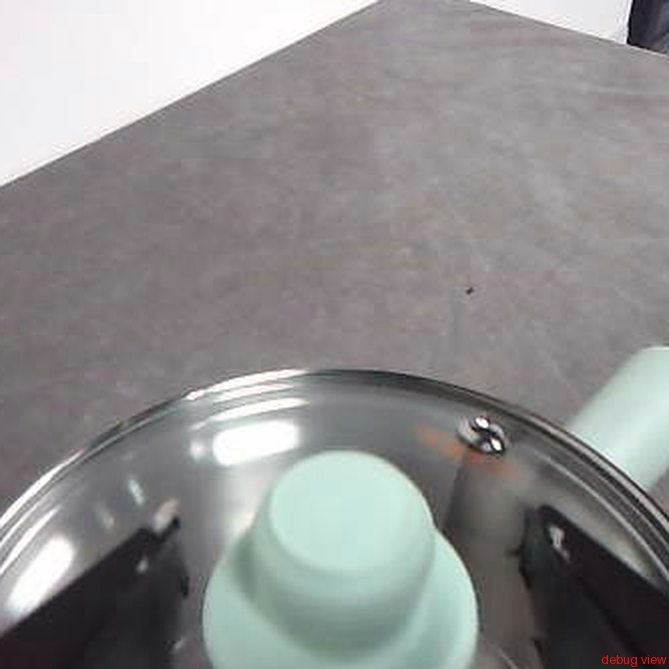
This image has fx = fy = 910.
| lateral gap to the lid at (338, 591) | 4 millimeters to the left |
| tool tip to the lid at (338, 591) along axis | 19 millimeters |
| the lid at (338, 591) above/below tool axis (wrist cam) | 22 millimeters down |
